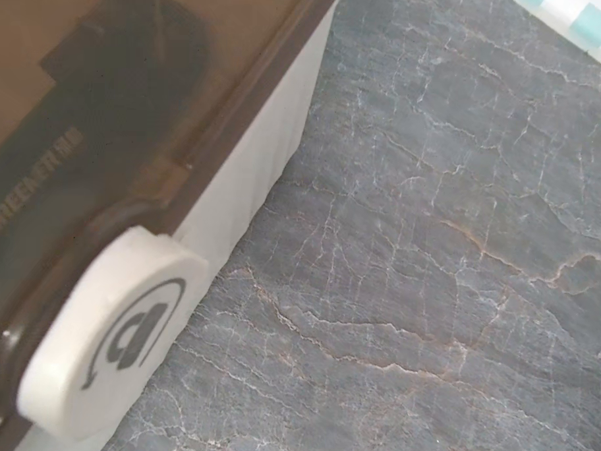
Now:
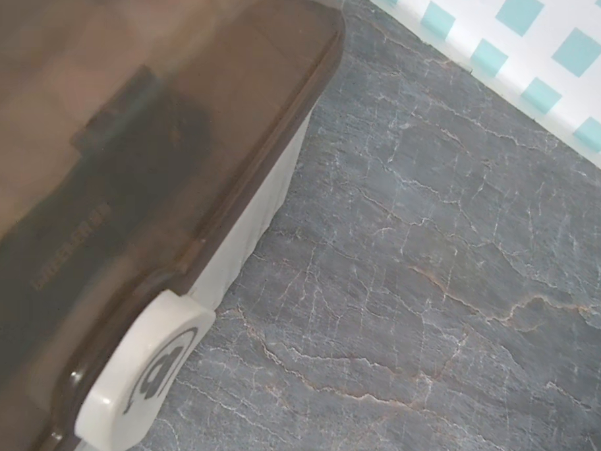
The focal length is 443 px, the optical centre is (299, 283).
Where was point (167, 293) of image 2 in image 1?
[137, 230]
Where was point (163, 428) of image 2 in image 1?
[164, 399]
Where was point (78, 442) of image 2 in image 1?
[28, 423]
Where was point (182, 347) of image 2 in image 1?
[167, 304]
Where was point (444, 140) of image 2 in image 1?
[482, 77]
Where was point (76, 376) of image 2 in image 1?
[10, 337]
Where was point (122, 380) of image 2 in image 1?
[77, 344]
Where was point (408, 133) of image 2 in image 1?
[441, 69]
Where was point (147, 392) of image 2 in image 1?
[120, 361]
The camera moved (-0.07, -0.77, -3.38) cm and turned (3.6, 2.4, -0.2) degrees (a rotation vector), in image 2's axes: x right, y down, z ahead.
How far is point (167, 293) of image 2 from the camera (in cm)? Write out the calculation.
Match in image 1: (137, 230)
Lens distortion: small
Without the rotation = (137, 230) rotated by (-3.6, -2.4, 0.2) degrees = (117, 257)
Disparity in x = 117 - 167 = -50 px
Pixels from centre = 117 - 299 = -182 px
Depth = (focal length · move right - pixels from centre · move ahead) / disparity = (443 · (-0.07) - (-182) · (-3.38)) / (-50) = (-31.01 - 615.16) / (-50) = -646.17 / (-50) = 12.9 cm
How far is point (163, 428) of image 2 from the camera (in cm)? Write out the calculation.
Match in image 1: (164, 399)
Lens distortion: small, but non-square pixels can throw off triangulation
Depth ≈ 26.2 cm
